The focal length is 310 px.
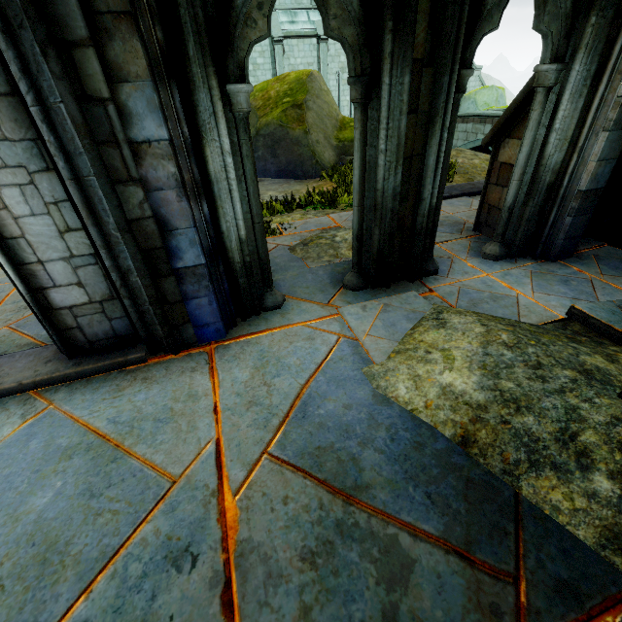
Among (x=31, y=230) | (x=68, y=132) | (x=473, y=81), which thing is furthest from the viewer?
(x=473, y=81)

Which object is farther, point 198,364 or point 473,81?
point 473,81

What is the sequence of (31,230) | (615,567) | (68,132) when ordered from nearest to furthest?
(615,567) → (68,132) → (31,230)

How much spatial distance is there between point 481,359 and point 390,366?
752mm

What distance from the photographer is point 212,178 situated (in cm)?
270

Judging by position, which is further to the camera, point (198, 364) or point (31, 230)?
point (198, 364)

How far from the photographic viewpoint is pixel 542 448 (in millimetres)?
2027

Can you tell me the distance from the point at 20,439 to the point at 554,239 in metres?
6.20

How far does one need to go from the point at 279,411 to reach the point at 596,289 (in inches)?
159

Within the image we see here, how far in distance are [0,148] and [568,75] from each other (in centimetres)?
521

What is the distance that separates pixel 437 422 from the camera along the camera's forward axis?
7.73 ft

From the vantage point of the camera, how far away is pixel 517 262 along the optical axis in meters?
4.39

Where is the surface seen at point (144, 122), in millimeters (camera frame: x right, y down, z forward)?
(-1174, -1325, 2191)

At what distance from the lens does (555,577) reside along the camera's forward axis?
1.60m

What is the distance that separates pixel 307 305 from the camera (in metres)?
3.79

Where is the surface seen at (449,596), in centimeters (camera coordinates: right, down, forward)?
(70, 144, 157)

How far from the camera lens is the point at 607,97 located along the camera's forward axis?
333 cm

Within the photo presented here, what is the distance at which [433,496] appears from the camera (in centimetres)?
196

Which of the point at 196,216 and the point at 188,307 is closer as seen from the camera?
the point at 196,216

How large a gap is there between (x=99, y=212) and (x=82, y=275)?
620mm

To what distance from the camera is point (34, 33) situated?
1.77m

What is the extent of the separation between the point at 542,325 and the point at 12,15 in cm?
474

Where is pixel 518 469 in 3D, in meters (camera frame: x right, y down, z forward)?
(1.34, 1.03, 2.01)
